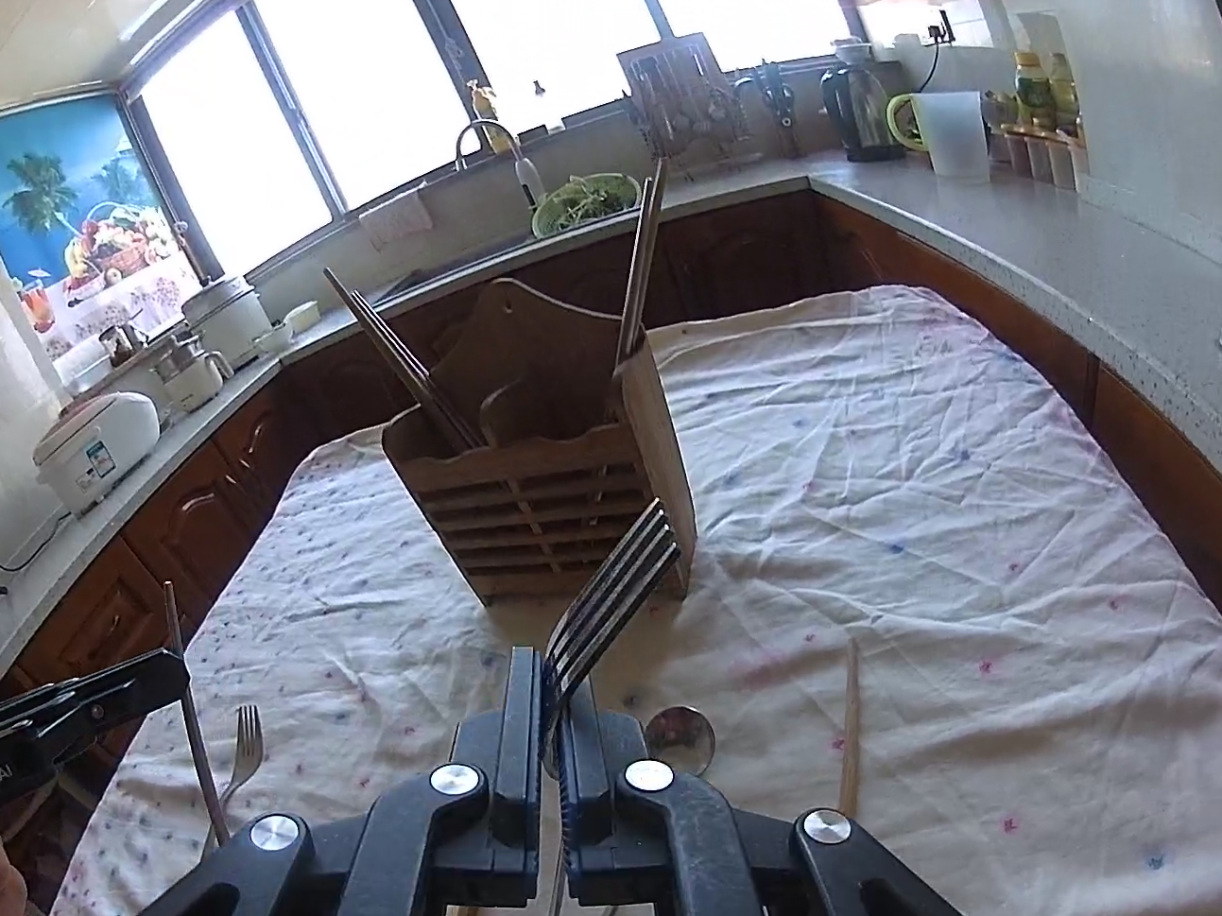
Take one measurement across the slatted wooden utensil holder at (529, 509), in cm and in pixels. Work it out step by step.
Actual size ≈ 18.0 cm
Edge pixels: (532, 290), (542, 593)
Apparent size = sqrt((542 - 532)^2 + (593 - 290)^2) = 303 px
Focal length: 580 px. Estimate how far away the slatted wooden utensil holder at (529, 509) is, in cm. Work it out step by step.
Depth = focal length * actual size / apparent size = 580 * 18.0 / 303 = 34.5 cm
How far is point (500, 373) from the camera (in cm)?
33.8
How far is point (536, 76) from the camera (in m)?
1.492
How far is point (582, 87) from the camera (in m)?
1.492
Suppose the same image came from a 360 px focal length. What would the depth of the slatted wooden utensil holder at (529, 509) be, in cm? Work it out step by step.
Depth = focal length * actual size / apparent size = 360 * 18.0 / 303 = 21.4 cm
